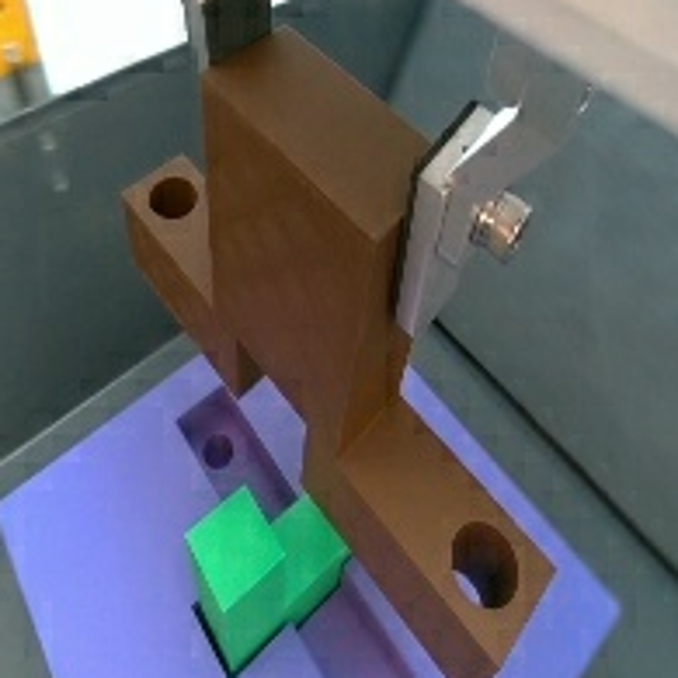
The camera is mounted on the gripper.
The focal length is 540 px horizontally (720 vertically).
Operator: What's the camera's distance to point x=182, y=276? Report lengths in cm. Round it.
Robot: 20 centimeters
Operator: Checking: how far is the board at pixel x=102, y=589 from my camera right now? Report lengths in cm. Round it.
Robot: 26 centimeters
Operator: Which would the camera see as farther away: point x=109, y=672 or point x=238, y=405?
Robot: point x=238, y=405
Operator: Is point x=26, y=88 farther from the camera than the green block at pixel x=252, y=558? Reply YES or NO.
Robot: YES
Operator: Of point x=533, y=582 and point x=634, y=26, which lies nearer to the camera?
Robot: point x=634, y=26
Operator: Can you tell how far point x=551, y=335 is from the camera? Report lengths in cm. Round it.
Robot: 39 centimeters
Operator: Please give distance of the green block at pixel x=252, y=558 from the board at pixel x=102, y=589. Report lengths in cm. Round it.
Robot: 9 centimeters
